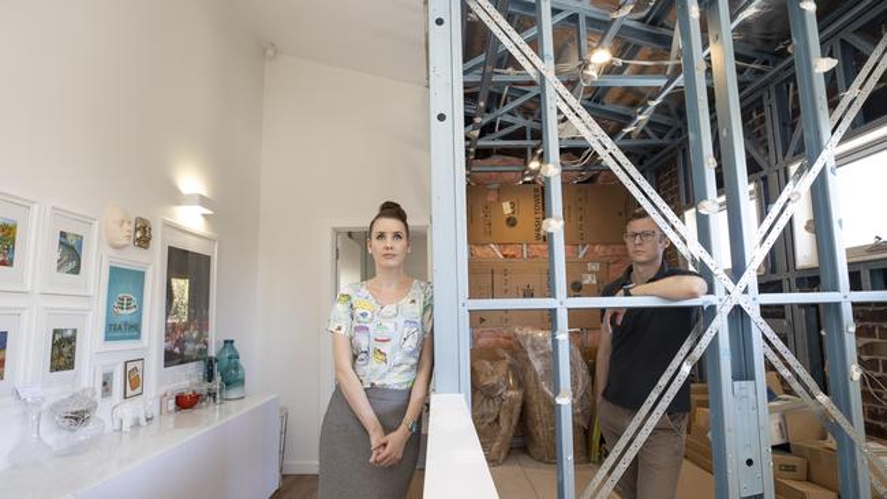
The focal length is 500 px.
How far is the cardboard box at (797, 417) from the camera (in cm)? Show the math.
Edges: (770, 427), (825, 427)
Real span ≈ 25.8 cm
Span in pixels = 825 - 770 = 55 px
Distance = focal length · real span / span in pixels = 500 · 25.8 / 55 = 234.5 cm
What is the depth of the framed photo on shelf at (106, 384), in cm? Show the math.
Edges: (105, 360), (105, 403)
Real span ≈ 19.5 cm
Span in pixels = 403 - 360 = 43 px
Distance = focal length · real span / span in pixels = 500 · 19.5 / 43 = 226.7 cm
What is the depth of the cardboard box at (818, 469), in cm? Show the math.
Edges: (823, 441), (823, 487)
Real span ≈ 19.5 cm
Span in pixels = 487 - 441 = 46 px
Distance = focal length · real span / span in pixels = 500 · 19.5 / 46 = 212.0 cm
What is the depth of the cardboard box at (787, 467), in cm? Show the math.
Edges: (772, 466), (807, 466)
Real span ≈ 15.2 cm
Span in pixels = 807 - 772 = 35 px
Distance = focal length · real span / span in pixels = 500 · 15.2 / 35 = 217.1 cm
